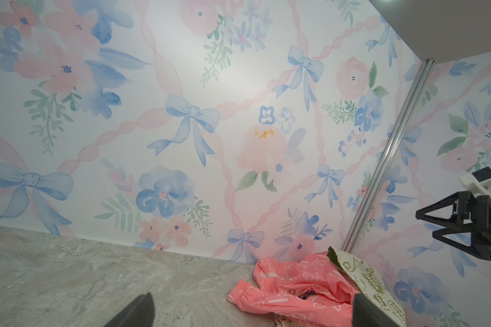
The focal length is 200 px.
Query: Move the jaws to point at the cloth seen at column 321, row 314: how far each way (centimetres)? Just the number. Positive means right and down.
Result: [14.5, 30.8]
Query: how far do the fingers have to go forward to get to the cloth seen at column 321, row 314
Measure in centimetres. Just the number.
Result: 19.8
